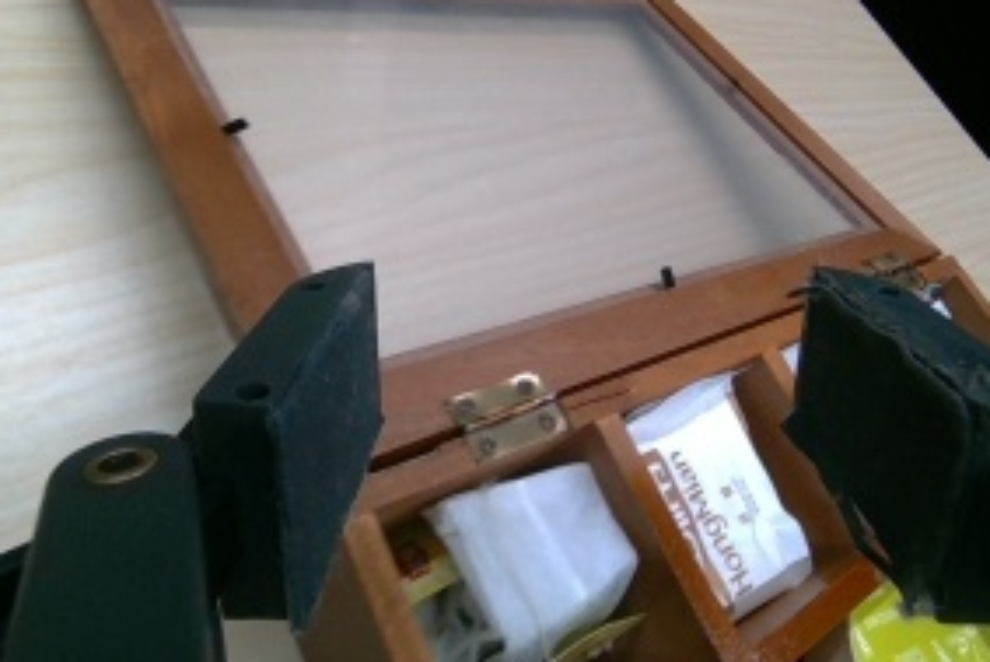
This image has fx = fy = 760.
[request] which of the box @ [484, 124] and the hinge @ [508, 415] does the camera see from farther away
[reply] box
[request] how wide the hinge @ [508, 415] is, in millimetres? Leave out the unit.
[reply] 14
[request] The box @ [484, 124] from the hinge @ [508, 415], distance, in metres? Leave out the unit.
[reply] 0.153
